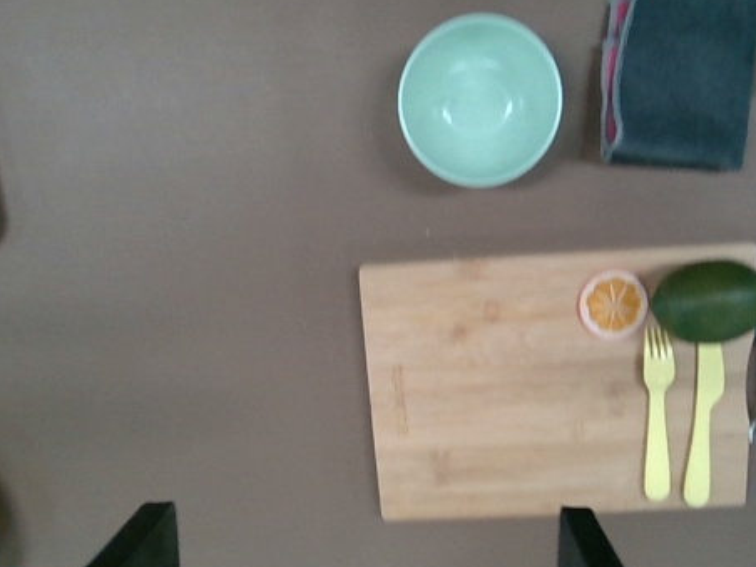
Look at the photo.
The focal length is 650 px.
Q1. how much do i slide the jaws over and up or down so they're lined up on the orange slice
A1. 17.7 centimetres right and 0.1 centimetres up.

Q2. What left-right shift would put the TCP in line with the cutting board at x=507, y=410?
A2. 9.4 centimetres right.

Q3. How far is it, along the gripper's heading, from the fingertips to the orange slice?
A3. 37.9 centimetres.

Q4. Still short of the cutting board after the jaws advance 98 centimetres straight ahead? Answer yes or no.
A4. No.

